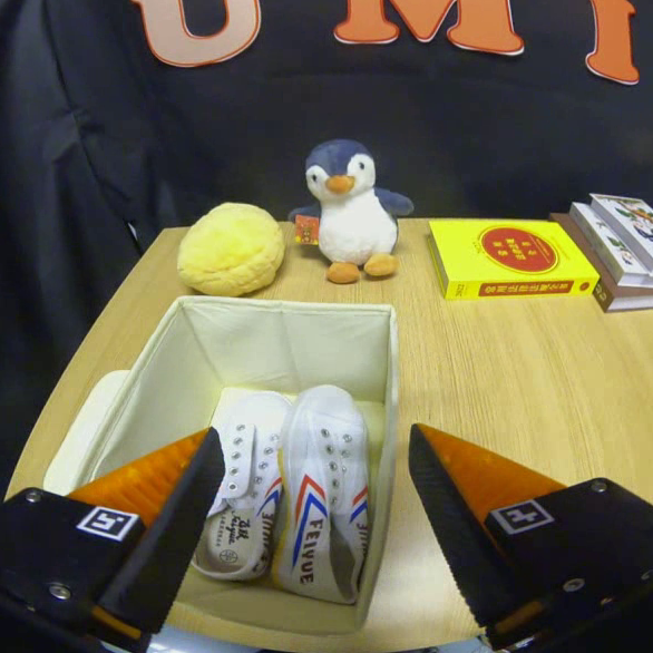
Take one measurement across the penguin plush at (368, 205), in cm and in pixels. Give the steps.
Physical size ≈ 13.9 cm
Endpoints: (318, 216), (409, 198)
Size in pixels = √((409 − 318)² + (216 − 198)²) = 93 px
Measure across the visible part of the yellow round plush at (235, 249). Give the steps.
Physical size ≈ 16.2 cm
Endpoints: (178, 246), (285, 252)
Size in pixels = √((285 − 178)² + (252 − 246)²) = 107 px
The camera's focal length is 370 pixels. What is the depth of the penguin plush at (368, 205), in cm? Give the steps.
Depth = focal length × physical size ÷ size in pixels = 370 × 13.9 ÷ 93 = 55.3 cm
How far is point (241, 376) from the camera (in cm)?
38.0
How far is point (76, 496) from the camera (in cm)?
7.7
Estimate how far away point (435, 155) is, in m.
0.698
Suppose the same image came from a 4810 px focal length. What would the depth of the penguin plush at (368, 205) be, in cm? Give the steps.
Depth = focal length × physical size ÷ size in pixels = 4810 × 13.9 ÷ 93 = 718.9 cm
